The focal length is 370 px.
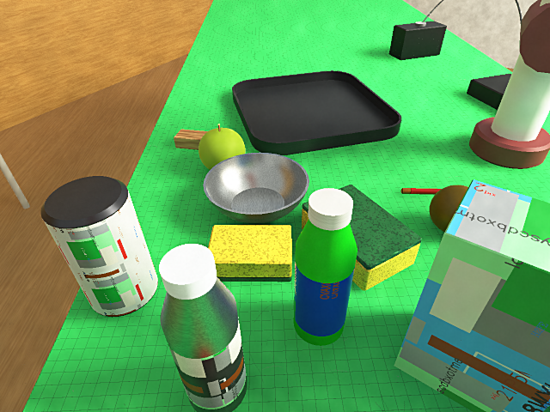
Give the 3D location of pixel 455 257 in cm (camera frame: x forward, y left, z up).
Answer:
(21.5, -10.5, -3.0)

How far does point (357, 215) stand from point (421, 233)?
9.1 centimetres

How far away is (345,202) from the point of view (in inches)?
9.77

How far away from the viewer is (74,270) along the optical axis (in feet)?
1.02

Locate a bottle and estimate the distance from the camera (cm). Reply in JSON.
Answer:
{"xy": [202, 330], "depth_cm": 21.2}

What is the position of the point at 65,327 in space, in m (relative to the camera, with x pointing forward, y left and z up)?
(0.342, 0.195, -0.113)

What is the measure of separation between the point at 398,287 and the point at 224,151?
27.6 cm

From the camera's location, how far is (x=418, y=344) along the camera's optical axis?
0.901 ft

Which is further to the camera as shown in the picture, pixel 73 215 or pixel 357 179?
pixel 357 179

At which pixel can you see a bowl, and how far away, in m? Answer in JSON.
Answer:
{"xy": [256, 186], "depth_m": 0.499}

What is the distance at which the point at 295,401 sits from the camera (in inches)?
11.33

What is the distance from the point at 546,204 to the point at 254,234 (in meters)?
0.25

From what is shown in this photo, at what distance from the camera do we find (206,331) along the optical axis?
0.699 ft

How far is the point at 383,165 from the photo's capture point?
1.785 feet

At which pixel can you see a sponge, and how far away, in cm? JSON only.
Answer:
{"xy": [252, 252], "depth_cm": 37.0}

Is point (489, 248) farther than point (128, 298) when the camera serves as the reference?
No

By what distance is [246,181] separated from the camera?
499mm

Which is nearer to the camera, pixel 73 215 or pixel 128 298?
pixel 73 215

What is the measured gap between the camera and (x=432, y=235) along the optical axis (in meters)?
0.43

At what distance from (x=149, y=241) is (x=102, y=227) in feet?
0.48
